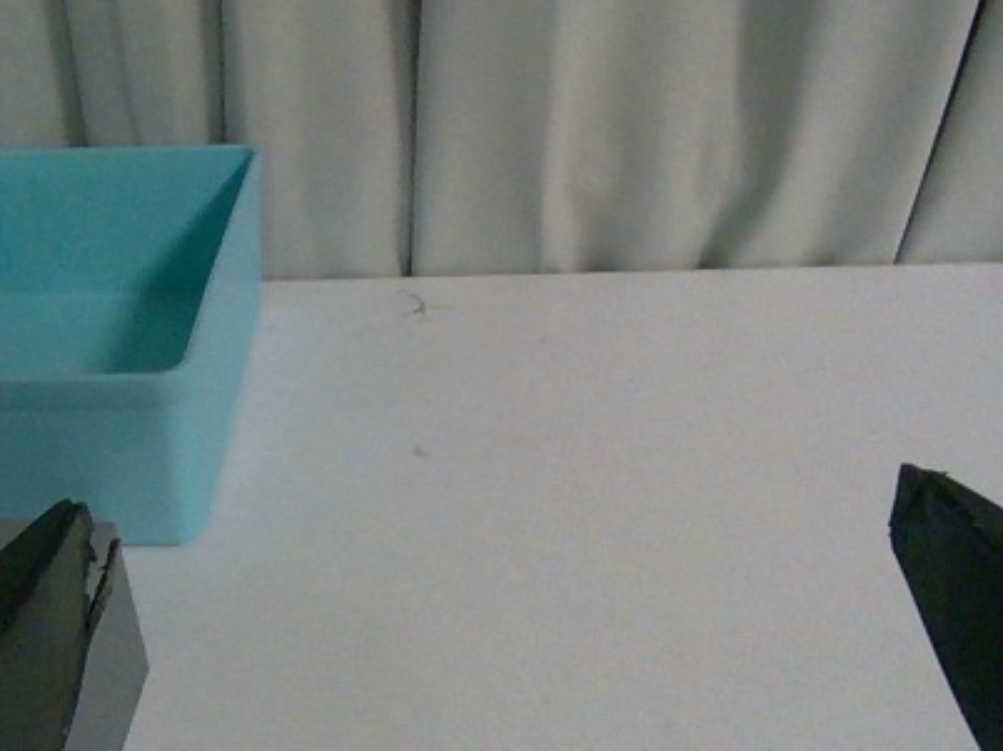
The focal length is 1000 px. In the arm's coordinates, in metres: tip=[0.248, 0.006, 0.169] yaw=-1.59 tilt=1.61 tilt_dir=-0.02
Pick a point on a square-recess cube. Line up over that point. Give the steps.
Square-recess cube: at (91, 737)
Going straight down, the gripper lands: below the picture
Gap right in the picture ≈ -0.114 m
Gap up in the picture ≈ 0.151 m
Picture right, in the arm's axes = (cos(yaw), sin(yaw)) = (cos(-1.59), sin(-1.59)) = (-0.019, -1.000)
Picture up, in the arm's axes = (-sin(yaw), cos(yaw)) = (1.000, -0.019)
Move = gap right * picture right + gap up * picture up = -0.114 * (-0.019, -1.000) + 0.151 * (1.000, -0.019) = (0.153, 0.111) m
Goal = tip + move = (0.248, 0.006) + (0.153, 0.111) = (0.401, 0.117) m
Length of the move = sqrt(0.153^2 + 0.111^2) = 0.189 m
Lined up before the move (within 0.02 m)? 0.189 >= 0.02, so no
